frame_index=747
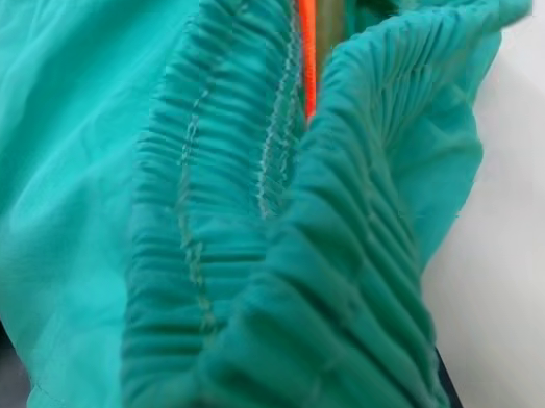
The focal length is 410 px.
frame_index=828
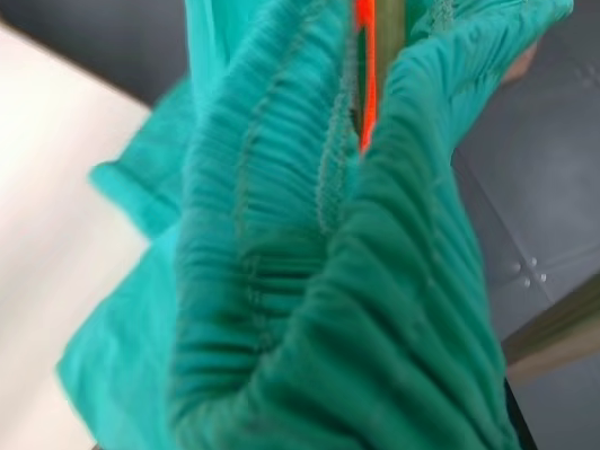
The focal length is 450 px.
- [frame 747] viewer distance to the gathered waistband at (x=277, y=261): 3.7 in
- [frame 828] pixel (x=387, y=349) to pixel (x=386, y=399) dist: 0.4 in
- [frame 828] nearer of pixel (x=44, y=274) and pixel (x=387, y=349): pixel (x=387, y=349)
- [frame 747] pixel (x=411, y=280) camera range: 4.1 in
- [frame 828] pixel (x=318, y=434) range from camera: 3.3 in
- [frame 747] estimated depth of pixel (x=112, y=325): 4.7 in
